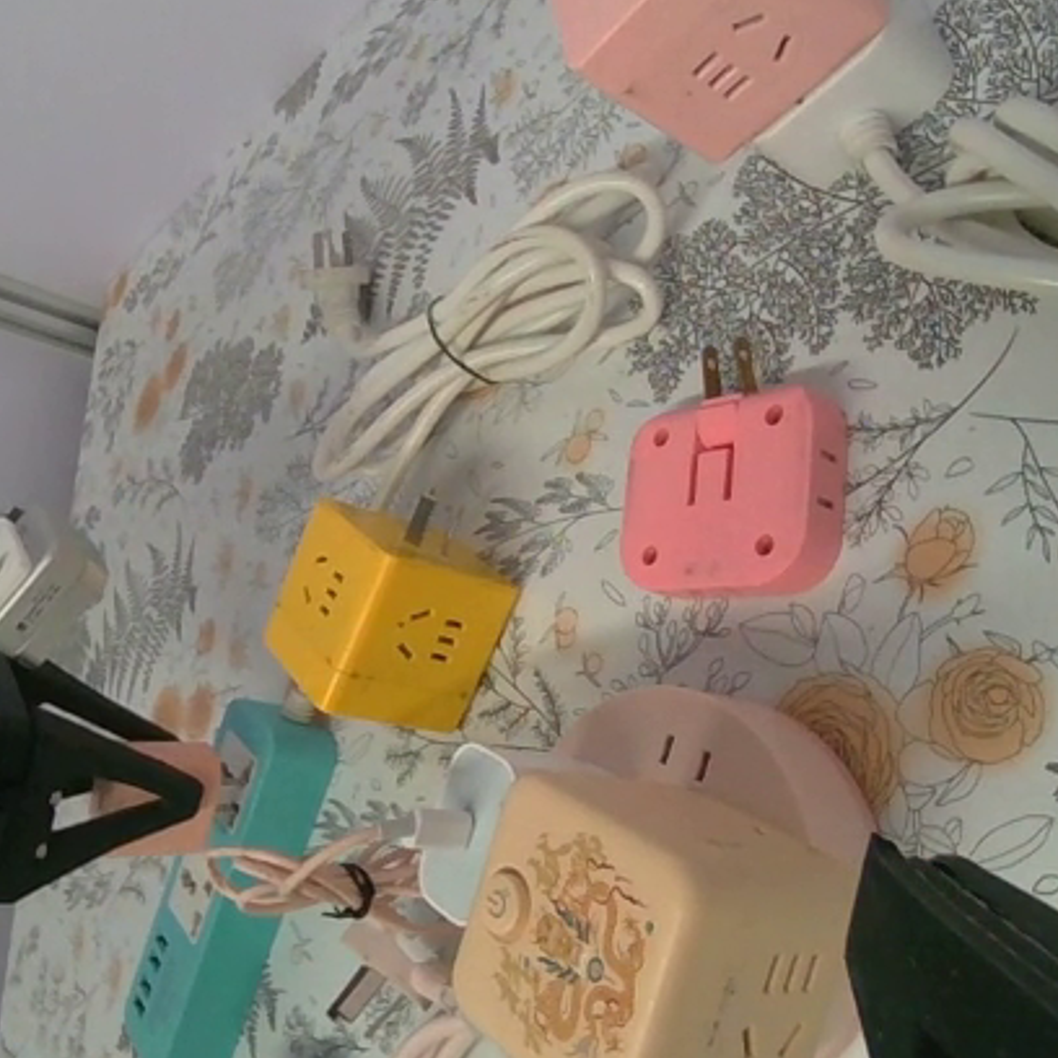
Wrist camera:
Prompt: From what you can see, is the yellow cube adapter narrow enough to fit between fingers opened to 20 cm? Answer yes or no.
Response: yes

Prompt: What horizontal direction, left or right, takes the plug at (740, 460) to the yellow cube adapter in this picture?
Response: left

